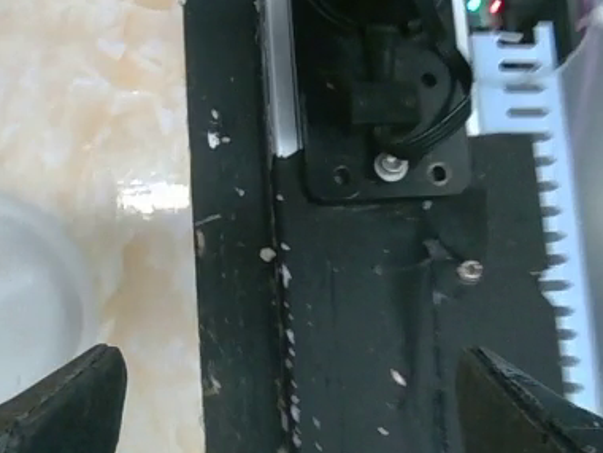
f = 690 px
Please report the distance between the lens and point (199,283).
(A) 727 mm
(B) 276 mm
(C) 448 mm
(B) 276 mm
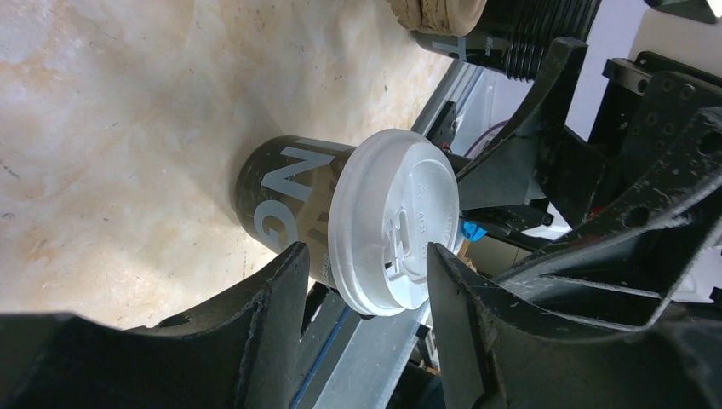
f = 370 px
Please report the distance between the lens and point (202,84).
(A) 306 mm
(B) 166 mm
(B) 166 mm
